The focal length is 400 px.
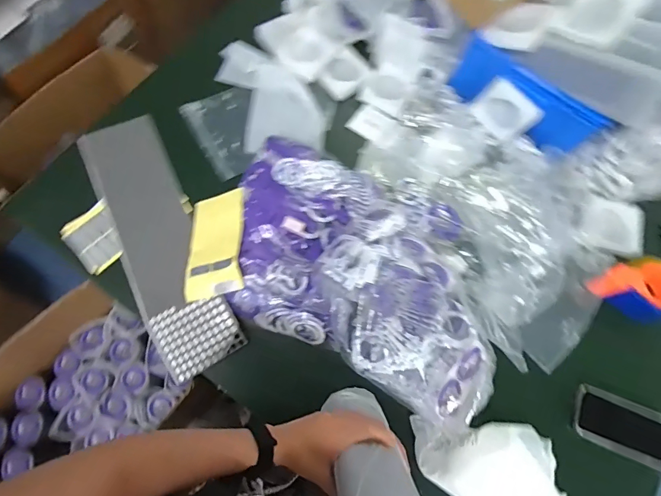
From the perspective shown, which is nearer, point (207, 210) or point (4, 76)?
point (207, 210)

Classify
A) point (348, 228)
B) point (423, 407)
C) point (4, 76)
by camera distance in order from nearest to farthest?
point (423, 407), point (348, 228), point (4, 76)

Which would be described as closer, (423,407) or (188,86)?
(423,407)

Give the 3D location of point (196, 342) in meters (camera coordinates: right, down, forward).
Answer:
(-0.231, 0.162, 0.647)

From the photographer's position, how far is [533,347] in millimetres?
788

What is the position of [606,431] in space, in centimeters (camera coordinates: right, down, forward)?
(46.4, 31.4, 73.5)

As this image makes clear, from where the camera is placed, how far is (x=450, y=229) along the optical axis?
0.820 m

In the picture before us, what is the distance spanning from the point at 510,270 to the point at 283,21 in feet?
2.309

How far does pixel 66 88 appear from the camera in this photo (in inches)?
42.01

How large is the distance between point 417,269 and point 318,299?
177 mm

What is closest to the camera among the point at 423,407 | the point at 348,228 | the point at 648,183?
the point at 423,407

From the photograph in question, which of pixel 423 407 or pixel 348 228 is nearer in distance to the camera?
pixel 423 407

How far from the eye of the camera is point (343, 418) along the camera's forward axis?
1.704ft

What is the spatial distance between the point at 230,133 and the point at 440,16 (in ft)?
1.594

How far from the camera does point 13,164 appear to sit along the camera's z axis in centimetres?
105.8

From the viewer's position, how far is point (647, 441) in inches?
28.95

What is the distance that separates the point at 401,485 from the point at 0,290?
110.2 centimetres

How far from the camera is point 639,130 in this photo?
76.7 cm

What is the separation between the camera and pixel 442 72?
90.1 cm

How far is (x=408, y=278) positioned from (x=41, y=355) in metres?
0.907

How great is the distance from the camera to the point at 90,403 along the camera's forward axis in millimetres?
948

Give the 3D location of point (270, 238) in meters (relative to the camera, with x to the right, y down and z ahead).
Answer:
(-0.111, -0.015, 0.697)

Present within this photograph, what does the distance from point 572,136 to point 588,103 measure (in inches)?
2.42
